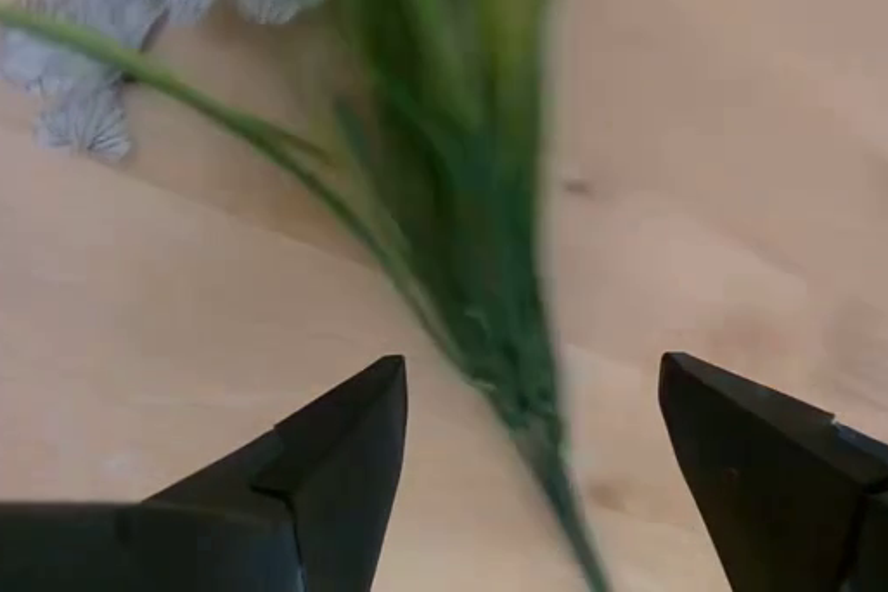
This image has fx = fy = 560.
The gap between the jaw tips and the pale blue-lavender spray at (x=87, y=115) is about 10.5 cm.
